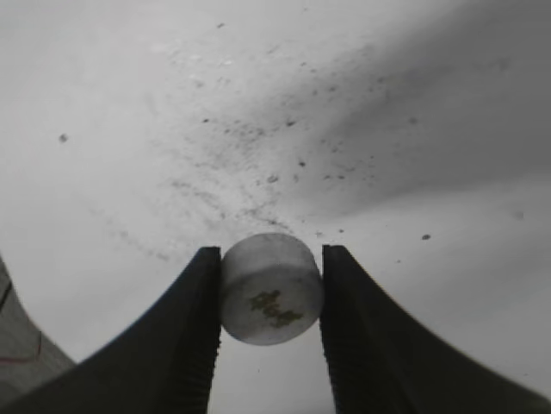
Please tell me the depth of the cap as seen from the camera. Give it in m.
0.103 metres
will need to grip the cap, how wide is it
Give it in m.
0.026 metres
